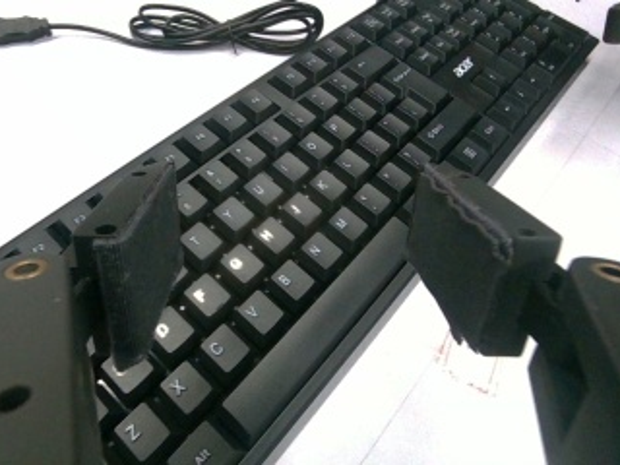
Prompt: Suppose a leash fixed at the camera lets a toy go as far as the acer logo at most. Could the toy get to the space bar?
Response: Yes.

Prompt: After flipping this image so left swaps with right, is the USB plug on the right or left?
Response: Right.

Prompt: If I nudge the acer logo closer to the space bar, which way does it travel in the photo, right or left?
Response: Left.

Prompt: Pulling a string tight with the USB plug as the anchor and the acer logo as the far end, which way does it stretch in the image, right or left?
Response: Right.

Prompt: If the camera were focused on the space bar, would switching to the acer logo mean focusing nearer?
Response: No.

